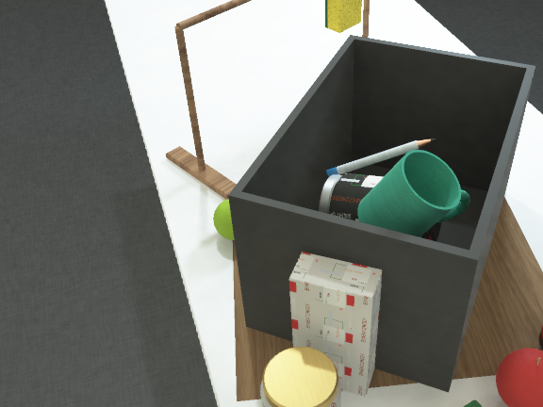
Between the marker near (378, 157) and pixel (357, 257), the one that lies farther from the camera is the marker near (378, 157).
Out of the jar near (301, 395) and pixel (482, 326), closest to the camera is the jar near (301, 395).
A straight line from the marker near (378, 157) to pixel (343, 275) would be 22.6 centimeters long.
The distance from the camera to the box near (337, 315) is 66.1 centimeters.
